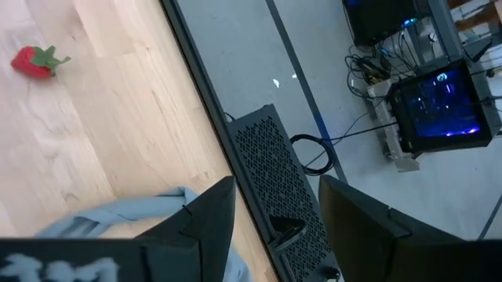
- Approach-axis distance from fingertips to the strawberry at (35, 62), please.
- approximately 18.8 centimeters
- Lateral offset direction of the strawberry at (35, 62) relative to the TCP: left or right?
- left
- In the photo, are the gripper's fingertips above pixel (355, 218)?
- yes
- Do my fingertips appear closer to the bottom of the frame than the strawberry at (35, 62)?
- yes
